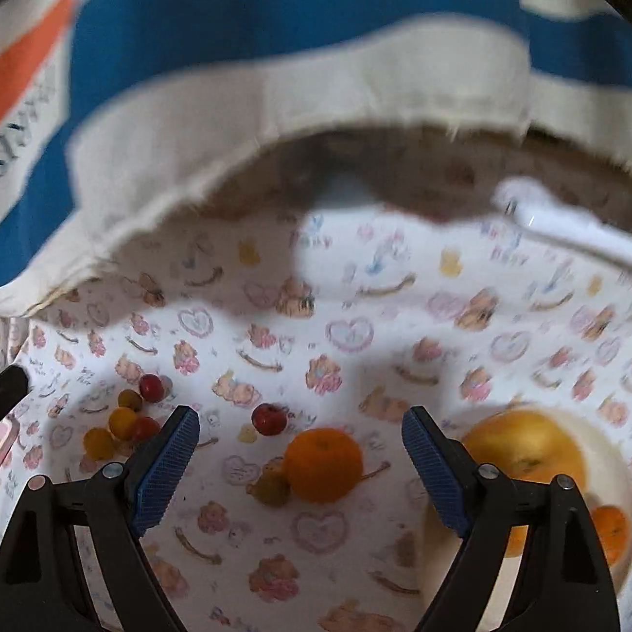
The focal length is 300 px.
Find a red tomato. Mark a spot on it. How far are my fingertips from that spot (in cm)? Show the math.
Where the fingertips would meet: pixel (303, 410), depth ≈ 12.9 cm
Red tomato: pixel (268, 419), depth ≈ 21.2 cm
Forward = object depth − fingertip depth = 21.2 − 12.9 = 8.3 cm
Right of the fingertips ≈ -2.5 cm
Down from the fingertips ≈ 3.1 cm
Distance = √(forward² + right² + down²) = √(8.3² + (-2.5)² + 3.1²) = 9.2 cm
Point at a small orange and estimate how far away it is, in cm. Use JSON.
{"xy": [324, 464], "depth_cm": 16.0}
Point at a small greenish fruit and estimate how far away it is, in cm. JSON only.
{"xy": [273, 487], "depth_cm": 18.3}
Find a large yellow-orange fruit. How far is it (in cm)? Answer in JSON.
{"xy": [527, 449], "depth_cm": 10.7}
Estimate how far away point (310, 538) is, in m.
0.154
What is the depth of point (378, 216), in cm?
17.2
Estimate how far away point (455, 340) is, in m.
0.203
